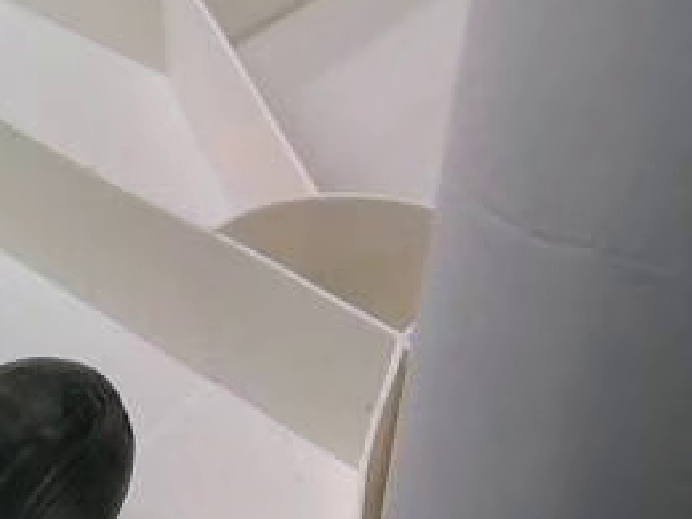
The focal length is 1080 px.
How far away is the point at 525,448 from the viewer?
5.4 centimetres

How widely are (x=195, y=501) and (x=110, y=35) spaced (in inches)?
4.92

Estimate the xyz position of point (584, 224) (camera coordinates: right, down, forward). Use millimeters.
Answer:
(11, -2, 50)

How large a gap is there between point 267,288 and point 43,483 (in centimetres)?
6.4

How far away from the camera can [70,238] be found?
0.15 meters

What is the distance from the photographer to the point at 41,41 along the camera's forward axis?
22.3 centimetres

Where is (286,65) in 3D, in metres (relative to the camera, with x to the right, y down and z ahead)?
(-0.012, -0.039, 0.215)

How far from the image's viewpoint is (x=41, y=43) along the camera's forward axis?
0.22 meters

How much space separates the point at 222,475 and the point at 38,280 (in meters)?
0.05

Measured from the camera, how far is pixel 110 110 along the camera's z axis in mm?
202

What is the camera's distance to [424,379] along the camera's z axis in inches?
2.43

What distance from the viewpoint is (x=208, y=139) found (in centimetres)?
18.9

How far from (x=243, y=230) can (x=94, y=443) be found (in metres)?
0.07

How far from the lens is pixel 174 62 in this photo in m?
0.20

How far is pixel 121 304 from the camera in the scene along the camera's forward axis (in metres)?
0.15

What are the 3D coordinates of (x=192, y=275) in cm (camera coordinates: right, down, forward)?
(-2.0, 0.2, 14.0)
